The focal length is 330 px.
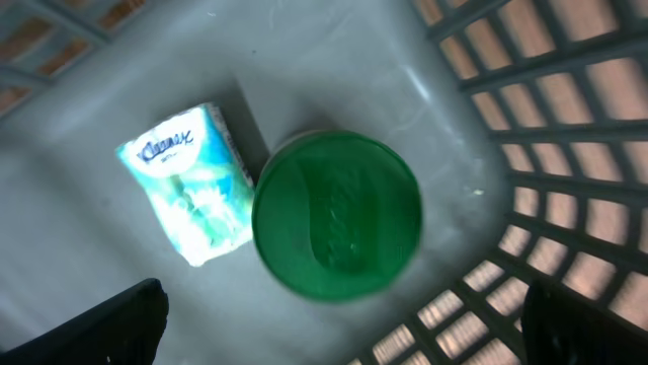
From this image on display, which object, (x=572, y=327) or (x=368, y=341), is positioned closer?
(x=572, y=327)

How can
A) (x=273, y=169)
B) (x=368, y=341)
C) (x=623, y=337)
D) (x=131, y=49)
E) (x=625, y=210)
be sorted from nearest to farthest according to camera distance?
(x=623, y=337), (x=273, y=169), (x=625, y=210), (x=131, y=49), (x=368, y=341)

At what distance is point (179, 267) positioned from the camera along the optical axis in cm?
20.2

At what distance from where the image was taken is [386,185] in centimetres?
11.9

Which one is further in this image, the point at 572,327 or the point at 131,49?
the point at 131,49

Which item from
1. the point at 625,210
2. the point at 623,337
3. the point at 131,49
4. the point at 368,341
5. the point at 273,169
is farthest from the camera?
the point at 368,341

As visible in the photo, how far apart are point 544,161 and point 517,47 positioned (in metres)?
0.064

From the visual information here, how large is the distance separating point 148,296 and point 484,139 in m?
0.192

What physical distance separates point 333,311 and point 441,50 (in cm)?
17.2

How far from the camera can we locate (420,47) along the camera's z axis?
0.188 m

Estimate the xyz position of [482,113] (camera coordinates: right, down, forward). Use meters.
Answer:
(0.090, -0.040, 0.187)

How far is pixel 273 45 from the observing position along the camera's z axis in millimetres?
186

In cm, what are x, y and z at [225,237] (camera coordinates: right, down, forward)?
(-5.4, 2.9, 17.7)

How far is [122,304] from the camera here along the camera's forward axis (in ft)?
0.250

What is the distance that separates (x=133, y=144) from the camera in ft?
0.525

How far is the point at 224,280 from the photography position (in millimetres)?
207

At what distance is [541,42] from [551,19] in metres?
0.010

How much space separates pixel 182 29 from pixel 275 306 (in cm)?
17.3

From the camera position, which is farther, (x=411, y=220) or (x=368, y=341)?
(x=368, y=341)

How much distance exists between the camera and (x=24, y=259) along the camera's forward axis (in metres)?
0.190

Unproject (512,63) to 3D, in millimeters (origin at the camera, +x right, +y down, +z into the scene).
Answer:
(85, -54, 147)

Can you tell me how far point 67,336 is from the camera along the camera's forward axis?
0.064 m

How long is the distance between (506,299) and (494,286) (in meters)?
0.012
